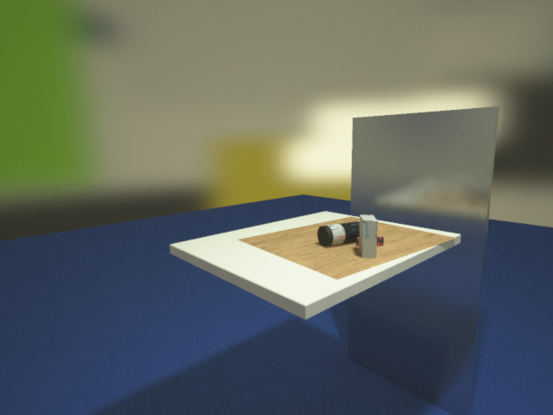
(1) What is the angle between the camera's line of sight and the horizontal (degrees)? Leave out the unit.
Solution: 10
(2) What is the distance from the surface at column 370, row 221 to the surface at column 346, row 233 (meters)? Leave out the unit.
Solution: 0.127
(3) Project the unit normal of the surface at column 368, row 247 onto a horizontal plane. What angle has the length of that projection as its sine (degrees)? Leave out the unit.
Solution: 90
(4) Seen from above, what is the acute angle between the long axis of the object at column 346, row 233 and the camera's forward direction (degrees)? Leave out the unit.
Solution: 64
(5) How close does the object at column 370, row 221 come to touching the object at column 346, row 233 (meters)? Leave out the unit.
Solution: 0.047
